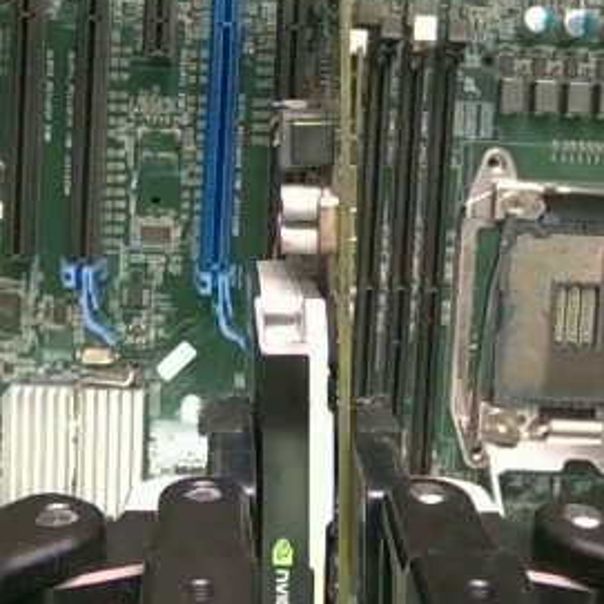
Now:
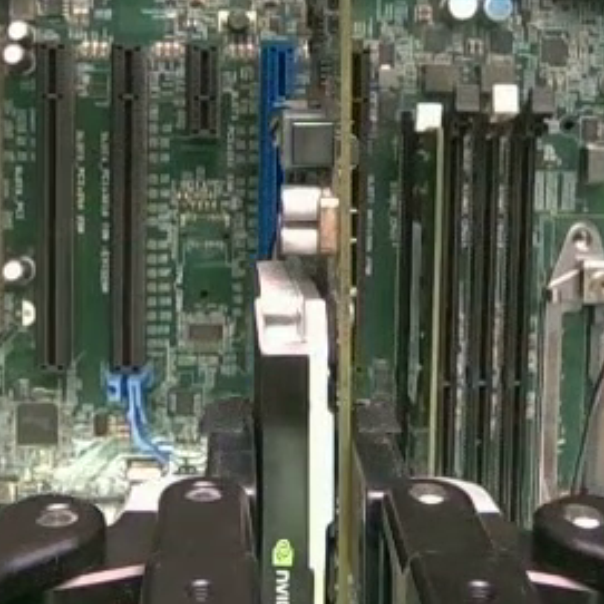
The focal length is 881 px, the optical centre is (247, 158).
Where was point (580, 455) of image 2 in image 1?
[489, 360]
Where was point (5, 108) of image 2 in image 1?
out of view
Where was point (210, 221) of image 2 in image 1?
[163, 134]
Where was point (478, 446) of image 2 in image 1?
[396, 347]
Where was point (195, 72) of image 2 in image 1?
out of view
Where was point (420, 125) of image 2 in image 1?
[347, 49]
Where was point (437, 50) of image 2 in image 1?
out of view
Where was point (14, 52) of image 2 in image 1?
out of view
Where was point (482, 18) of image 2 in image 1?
out of view
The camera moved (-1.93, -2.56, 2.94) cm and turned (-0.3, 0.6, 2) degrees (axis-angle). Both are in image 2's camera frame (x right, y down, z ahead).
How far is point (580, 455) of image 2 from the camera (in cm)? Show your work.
Match in image 1: (489, 360)
Lens distortion: small
With the camera's turn undone = (489, 360) rotated by (0.3, -0.6, -2) degrees = (486, 346)
Parallax in y = 346 - 455 = -109 px
Pixels from centre = 346 - 158 = 188 px
Depth = (focal length · move down - pixels from centre · move ahead) / parallax = (881 · (-2.56) - 188 · 2.94) / (-109) = (-2255.36 - 552.72) / (-109) = -2808.08 / (-109) = 25.8 cm
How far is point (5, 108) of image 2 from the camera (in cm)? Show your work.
Match in image 1: out of view, so can't triangulate
Depth by eye ≈ 24.3 cm
